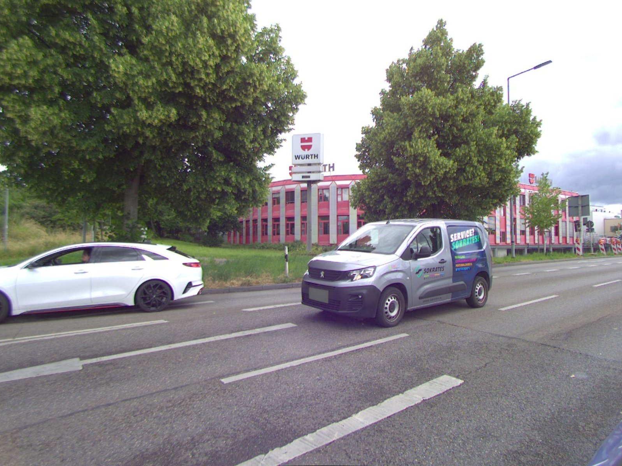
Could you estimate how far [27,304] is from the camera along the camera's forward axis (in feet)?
23.2

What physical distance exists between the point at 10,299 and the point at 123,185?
6.18 m

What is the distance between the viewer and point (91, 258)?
7.60 metres

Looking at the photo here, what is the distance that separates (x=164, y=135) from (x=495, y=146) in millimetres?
13640

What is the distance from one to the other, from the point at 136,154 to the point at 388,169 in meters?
11.7

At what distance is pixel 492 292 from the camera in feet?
31.4

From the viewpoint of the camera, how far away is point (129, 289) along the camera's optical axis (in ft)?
25.4

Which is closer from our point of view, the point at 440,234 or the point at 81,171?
the point at 440,234

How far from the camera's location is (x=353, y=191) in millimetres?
21041

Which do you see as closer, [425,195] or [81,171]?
[81,171]

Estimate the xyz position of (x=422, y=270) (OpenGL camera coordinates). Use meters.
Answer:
(1.95, -0.62, -6.65)

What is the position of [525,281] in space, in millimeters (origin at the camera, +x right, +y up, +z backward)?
(6852, -1481, -12056)

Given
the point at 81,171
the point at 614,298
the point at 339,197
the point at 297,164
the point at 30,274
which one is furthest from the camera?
the point at 339,197

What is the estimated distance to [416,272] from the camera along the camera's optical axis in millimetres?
6591

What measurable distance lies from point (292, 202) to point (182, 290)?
34936mm

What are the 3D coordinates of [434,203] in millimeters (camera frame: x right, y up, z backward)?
(6750, 1541, -20712)

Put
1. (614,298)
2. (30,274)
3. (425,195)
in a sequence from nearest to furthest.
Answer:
(30,274), (614,298), (425,195)

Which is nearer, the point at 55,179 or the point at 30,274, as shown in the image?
the point at 30,274

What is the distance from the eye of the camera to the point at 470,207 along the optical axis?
19849mm

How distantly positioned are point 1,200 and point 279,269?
120 ft

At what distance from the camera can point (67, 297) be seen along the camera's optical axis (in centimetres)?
732

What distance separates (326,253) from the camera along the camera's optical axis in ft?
23.2

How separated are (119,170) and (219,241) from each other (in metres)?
45.0
